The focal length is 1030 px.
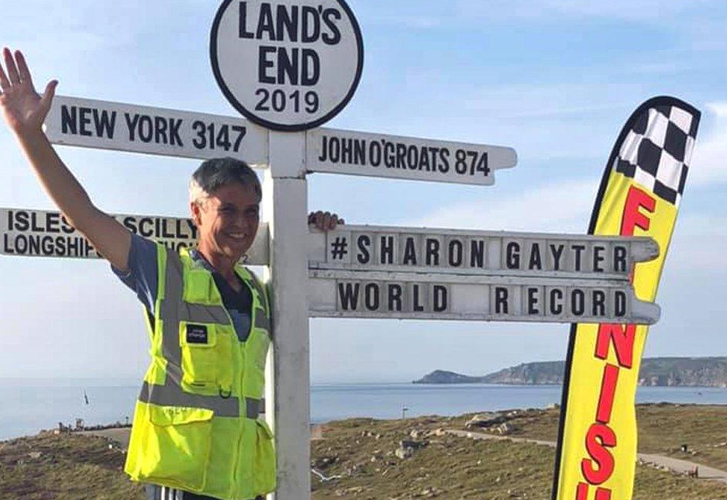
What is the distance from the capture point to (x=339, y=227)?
3.94 metres

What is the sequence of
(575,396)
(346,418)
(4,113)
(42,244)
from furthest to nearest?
(346,418) → (575,396) → (42,244) → (4,113)

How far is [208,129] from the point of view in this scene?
152 inches

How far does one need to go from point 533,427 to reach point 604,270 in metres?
12.9

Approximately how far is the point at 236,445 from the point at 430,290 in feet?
4.04

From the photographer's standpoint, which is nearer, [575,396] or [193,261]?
[193,261]

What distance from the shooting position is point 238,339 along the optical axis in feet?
10.5

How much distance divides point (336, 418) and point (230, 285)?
57.9 ft

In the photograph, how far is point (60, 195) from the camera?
2929 millimetres

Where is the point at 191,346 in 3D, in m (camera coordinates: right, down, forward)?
(-0.52, 0.29, 3.09)

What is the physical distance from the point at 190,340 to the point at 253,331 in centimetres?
26

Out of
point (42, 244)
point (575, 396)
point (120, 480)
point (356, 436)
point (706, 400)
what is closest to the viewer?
point (42, 244)

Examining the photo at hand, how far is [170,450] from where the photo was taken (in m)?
2.99

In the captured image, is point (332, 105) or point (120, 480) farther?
point (120, 480)

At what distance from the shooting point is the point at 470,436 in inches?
617

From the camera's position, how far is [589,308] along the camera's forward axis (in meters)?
4.27

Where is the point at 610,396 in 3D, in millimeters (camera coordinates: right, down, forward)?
(1517, 900, 6333)

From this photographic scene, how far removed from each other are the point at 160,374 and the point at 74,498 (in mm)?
9149

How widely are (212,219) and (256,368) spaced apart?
49 centimetres

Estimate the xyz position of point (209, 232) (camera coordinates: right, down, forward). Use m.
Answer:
(-0.49, -0.06, 3.26)

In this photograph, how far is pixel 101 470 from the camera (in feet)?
40.8

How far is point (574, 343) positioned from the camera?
629 centimetres

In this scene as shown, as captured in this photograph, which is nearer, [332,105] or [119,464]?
[332,105]
